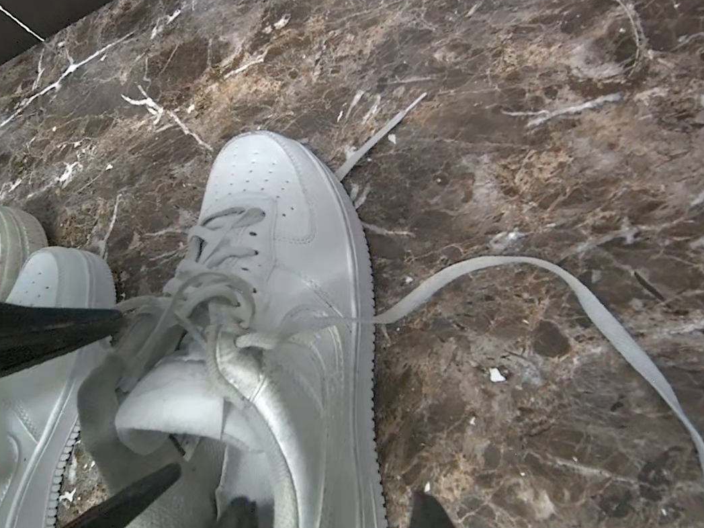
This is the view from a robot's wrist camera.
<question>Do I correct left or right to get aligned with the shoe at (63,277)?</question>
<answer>Left</answer>
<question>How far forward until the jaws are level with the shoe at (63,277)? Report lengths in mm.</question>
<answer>226 mm</answer>
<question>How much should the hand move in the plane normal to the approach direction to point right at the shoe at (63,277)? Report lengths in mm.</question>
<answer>Left 197 mm, then down 76 mm</answer>
